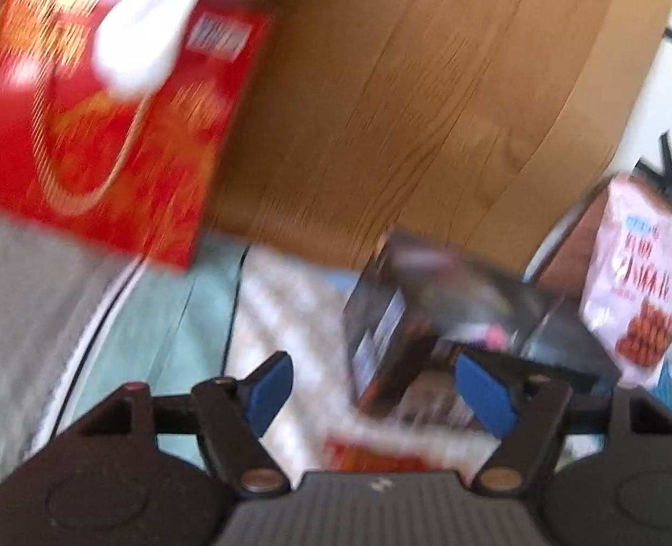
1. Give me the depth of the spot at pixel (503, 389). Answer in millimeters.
101 millimeters
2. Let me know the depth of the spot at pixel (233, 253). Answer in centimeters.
33.2 centimeters
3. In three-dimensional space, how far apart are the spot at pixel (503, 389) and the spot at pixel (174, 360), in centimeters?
18.6 centimeters
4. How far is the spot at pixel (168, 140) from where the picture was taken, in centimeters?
23.5 centimeters
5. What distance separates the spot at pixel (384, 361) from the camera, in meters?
0.227 meters
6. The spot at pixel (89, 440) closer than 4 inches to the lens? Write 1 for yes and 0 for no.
1
